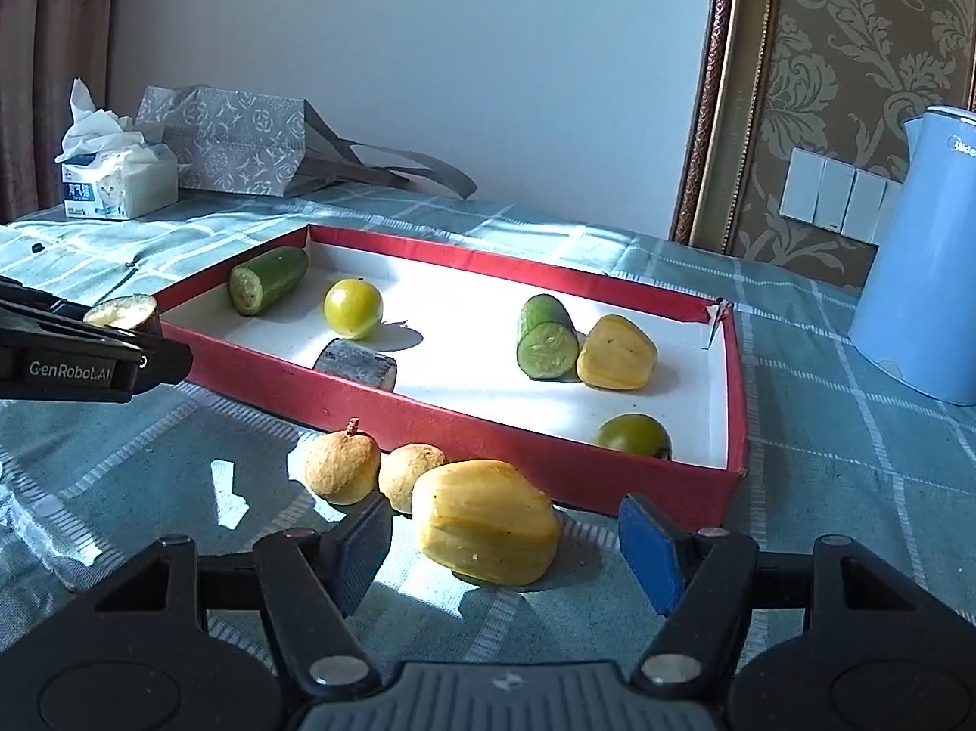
Counting objects from the left edge of the photo, would the blue kettle seen at (946, 286) be counted before the yellow fruit chunk seen at (488, 525)?
no
With view-space z negative in front of the camera, would the yellow fruit chunk seen at (488, 525) or the blue kettle seen at (946, 286) have a z of smaller magnitude? Answer the yellow fruit chunk seen at (488, 525) or the blue kettle seen at (946, 286).
the yellow fruit chunk
Copying the photo's arrangement of the blue kettle seen at (946, 286) and the yellow fruit chunk seen at (488, 525) onto a shelf, which side would the yellow fruit chunk seen at (488, 525) occupy, left or right?
left
For the yellow fruit chunk seen at (488, 525) and the blue kettle seen at (946, 286) to be equally far from the camera by moving only the blue kettle seen at (946, 286), should the blue kettle seen at (946, 286) go toward the camera or away from the camera?
toward the camera
